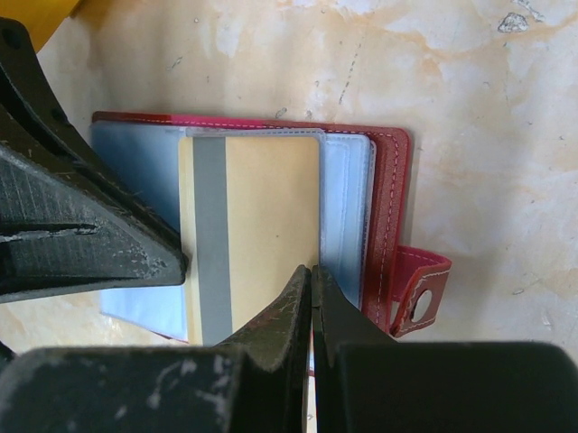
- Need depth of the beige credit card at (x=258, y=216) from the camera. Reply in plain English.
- 15.2 centimetres.
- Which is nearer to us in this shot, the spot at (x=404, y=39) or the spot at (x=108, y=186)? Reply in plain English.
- It's the spot at (x=404, y=39).
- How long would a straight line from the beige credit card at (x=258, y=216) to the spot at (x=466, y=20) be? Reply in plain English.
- Around 9.8 centimetres.
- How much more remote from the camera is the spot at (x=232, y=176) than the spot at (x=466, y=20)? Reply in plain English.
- Roughly 3.4 centimetres farther from the camera.
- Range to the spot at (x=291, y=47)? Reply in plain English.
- I'd say 15.2 centimetres.
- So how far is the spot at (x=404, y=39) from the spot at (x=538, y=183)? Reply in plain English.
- I'd say 6.5 centimetres.
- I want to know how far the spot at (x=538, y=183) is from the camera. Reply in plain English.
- Roughly 11.3 centimetres.
